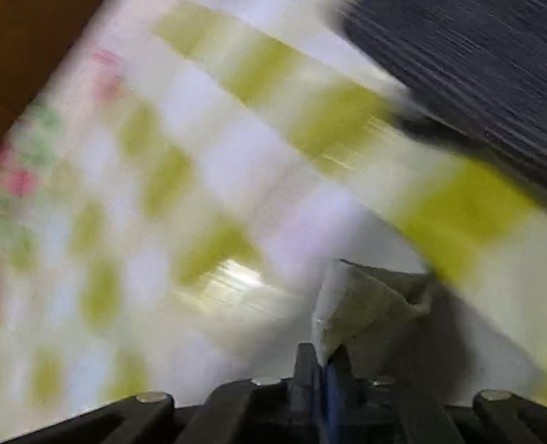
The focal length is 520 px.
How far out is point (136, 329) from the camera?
0.345 metres

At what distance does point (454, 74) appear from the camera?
0.191 meters

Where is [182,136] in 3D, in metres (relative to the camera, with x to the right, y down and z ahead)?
(-0.072, -0.067, 0.403)

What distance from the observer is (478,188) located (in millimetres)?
213

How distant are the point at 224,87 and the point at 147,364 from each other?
0.210 metres

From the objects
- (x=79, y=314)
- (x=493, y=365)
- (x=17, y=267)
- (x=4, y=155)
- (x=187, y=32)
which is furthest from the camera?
(x=4, y=155)

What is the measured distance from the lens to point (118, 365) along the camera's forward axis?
0.347 metres

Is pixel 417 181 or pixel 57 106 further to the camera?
pixel 57 106

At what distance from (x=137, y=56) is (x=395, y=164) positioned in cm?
39.7

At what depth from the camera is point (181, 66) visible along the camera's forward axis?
44.8 centimetres

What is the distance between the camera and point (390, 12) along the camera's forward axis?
0.223m

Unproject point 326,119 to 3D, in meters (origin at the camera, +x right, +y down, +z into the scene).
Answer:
(0.030, -0.060, 0.301)

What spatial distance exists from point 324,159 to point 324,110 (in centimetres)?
3.6

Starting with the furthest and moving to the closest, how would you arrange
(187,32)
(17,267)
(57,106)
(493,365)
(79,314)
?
(57,106) → (17,267) → (187,32) → (79,314) → (493,365)

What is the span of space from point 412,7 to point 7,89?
89.52 inches

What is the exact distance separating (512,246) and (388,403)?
4.89 inches

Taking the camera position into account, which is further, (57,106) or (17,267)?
(57,106)

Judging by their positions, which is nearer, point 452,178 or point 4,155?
point 452,178

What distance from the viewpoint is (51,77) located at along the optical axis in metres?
2.115

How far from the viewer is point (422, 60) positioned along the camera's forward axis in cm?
20.2

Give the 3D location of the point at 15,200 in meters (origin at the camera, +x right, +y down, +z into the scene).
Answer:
(-0.429, -0.036, 0.797)

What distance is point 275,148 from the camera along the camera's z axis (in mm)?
319
